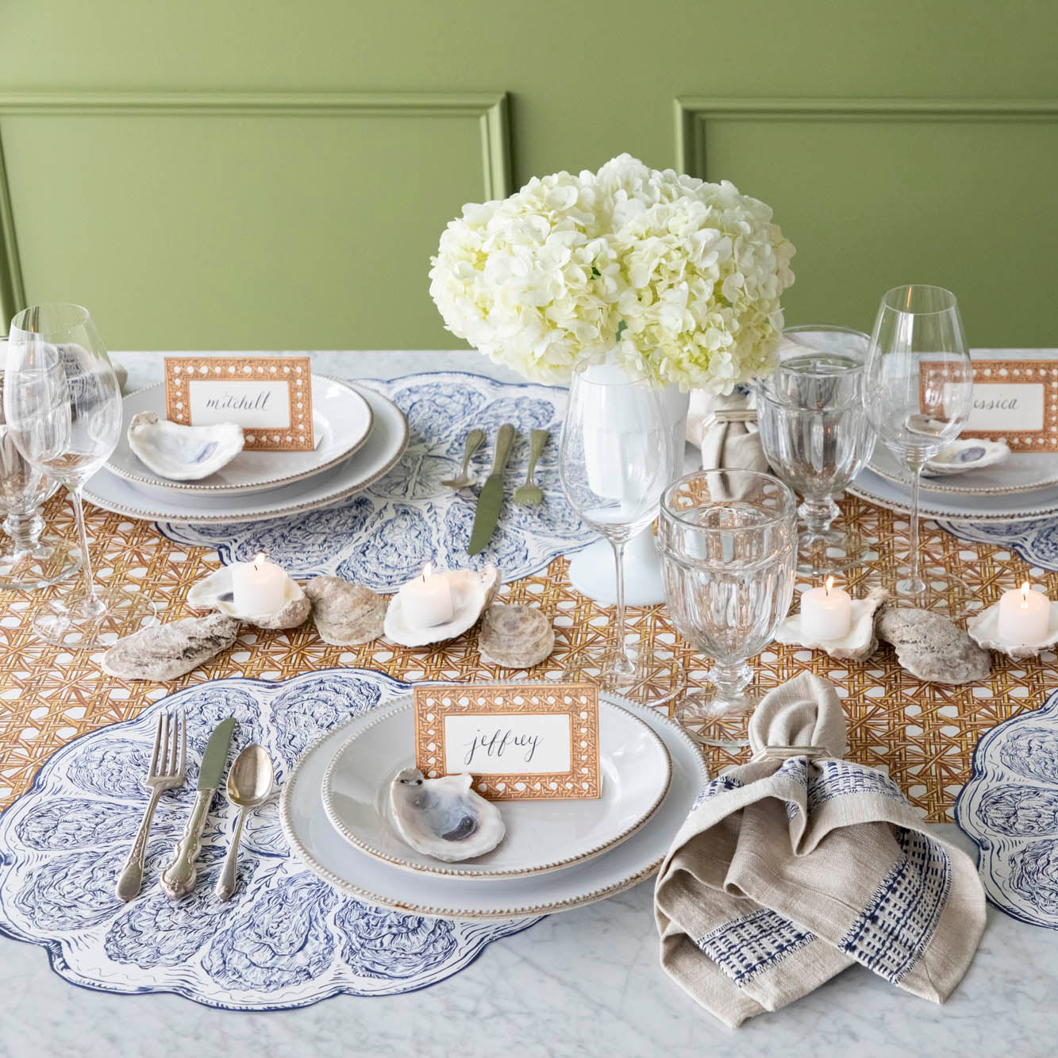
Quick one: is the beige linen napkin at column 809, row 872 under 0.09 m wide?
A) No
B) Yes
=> A
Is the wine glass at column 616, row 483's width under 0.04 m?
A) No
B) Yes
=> A
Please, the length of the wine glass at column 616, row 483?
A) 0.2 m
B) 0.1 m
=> A
